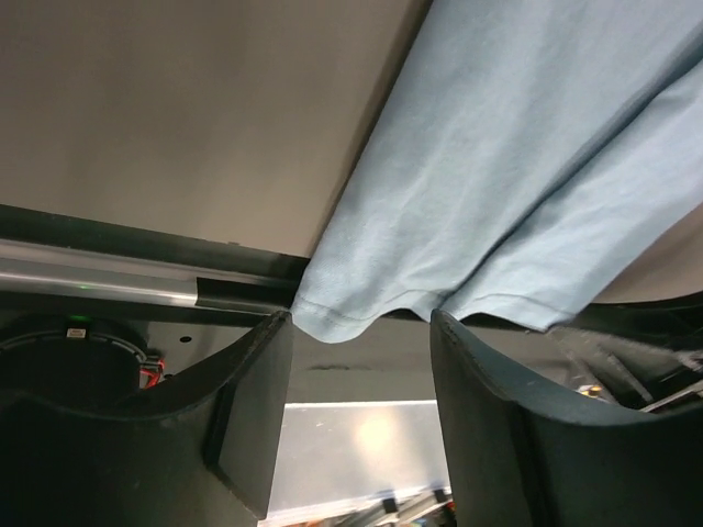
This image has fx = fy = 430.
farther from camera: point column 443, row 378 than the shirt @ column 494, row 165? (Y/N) N.
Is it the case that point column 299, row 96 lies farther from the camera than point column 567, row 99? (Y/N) N.
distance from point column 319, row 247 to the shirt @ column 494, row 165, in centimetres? 9.3
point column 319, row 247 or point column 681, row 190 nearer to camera point column 319, row 247
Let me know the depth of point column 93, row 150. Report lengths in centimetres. 14.9
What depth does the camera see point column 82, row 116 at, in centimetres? 13.9
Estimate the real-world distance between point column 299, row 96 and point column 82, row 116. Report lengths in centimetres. 7.2
